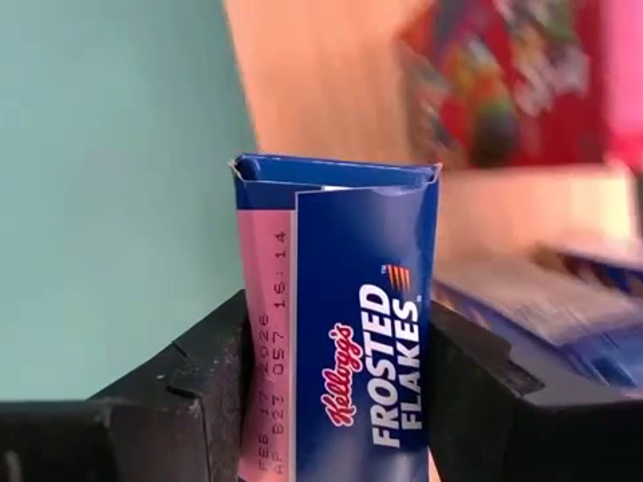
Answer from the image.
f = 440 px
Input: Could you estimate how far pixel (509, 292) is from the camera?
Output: ~7.1 inches
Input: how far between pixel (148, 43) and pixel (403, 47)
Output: ~5.5 inches
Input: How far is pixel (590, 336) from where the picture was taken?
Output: ~5.4 inches
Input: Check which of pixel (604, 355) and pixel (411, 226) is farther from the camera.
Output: Pixel (604, 355)
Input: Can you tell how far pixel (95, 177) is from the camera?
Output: ~9.5 inches
